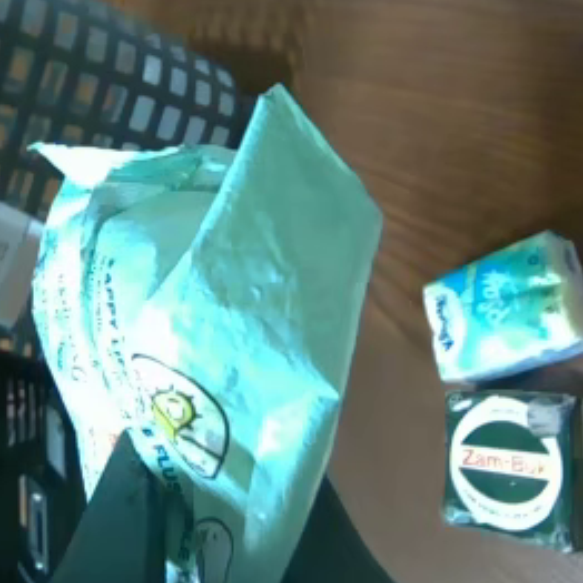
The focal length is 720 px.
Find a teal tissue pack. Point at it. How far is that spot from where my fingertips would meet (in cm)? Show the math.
Where the fingertips would meet: at (187, 482), depth ~ 9.5 cm
Teal tissue pack: at (510, 308), depth ~ 32.7 cm
Ahead = object depth - fingertip depth = 32.7 - 9.5 = 23.2 cm
Right of the fingertips ~ 14.6 cm
Down from the fingertips ~ 0.7 cm
Straight-line distance = sqrt(ahead**2 + right**2 + down**2) = sqrt(23.2**2 + 14.6**2 + 0.7**2) = 27.4 cm
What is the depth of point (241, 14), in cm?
65.0
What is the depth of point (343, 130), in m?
0.499
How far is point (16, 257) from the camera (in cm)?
25.3
